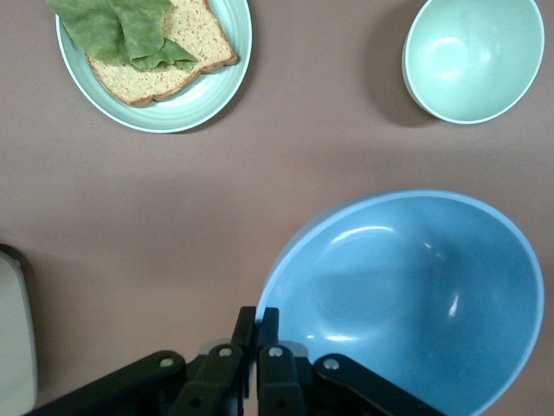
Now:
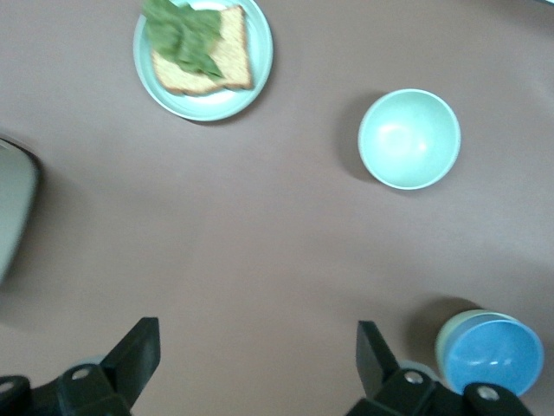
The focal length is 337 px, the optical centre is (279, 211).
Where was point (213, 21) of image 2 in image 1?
out of view
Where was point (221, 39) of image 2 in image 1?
[173, 9]
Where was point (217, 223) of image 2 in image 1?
[256, 243]
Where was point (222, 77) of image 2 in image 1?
[195, 60]
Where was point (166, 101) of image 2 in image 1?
[135, 120]
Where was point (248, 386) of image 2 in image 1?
hidden
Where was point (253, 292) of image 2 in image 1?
hidden
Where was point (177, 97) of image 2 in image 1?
[147, 109]
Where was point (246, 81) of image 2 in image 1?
[226, 54]
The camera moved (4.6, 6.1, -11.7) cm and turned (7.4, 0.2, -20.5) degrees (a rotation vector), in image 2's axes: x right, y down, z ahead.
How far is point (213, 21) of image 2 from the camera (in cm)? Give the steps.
Match in image 1: out of view, so can't triangulate
Depth by eye ≈ 47.3 cm
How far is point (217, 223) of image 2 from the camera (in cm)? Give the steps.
Match in image 1: (256, 243)
Lens distortion: small
Without the rotation = (256, 243) rotated by (-7.4, -0.2, 20.5) degrees = (237, 276)
Shift in y = 276 − 223 = 53 px
Pixels from centre = 276 − 211 = 65 px
Depth = (focal length × move down − pixels from centre × move ahead) / shift = (337 × 6.1 − 65 × (-11.7)) / 53 = (2055.7 − (-760.5)) / 53 = 2816.2 / 53 = 53.1 cm
